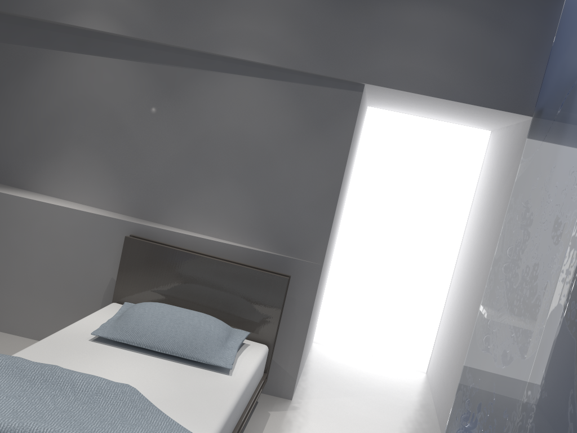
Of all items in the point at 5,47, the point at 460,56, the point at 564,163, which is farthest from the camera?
the point at 5,47

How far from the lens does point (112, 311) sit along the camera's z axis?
2.87 metres

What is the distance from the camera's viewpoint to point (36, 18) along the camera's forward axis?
3155mm

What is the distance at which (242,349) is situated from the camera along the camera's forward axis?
2.74 m

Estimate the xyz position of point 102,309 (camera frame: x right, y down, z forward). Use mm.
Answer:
(-1068, 535, 2865)

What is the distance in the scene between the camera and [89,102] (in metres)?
3.21

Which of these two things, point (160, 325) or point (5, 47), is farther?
point (5, 47)

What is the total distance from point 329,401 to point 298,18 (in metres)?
2.39

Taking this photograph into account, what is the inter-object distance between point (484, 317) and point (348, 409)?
1.09m

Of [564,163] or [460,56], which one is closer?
[564,163]

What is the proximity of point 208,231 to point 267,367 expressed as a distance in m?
0.91

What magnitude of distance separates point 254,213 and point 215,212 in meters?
0.25

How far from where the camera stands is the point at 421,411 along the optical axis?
3402 millimetres

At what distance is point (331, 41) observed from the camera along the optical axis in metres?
2.88

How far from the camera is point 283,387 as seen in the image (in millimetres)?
3167

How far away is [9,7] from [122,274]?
1.82 meters

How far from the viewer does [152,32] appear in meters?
3.02

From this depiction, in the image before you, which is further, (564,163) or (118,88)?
(118,88)

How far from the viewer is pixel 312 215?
303 centimetres

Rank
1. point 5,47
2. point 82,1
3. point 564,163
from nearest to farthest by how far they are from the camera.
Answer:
1. point 564,163
2. point 82,1
3. point 5,47

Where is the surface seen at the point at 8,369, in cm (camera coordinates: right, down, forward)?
(-109, 59, 194)

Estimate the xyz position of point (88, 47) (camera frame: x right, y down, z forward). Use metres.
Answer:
(-1.27, -1.08, 3.18)

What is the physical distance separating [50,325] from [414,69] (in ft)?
9.00
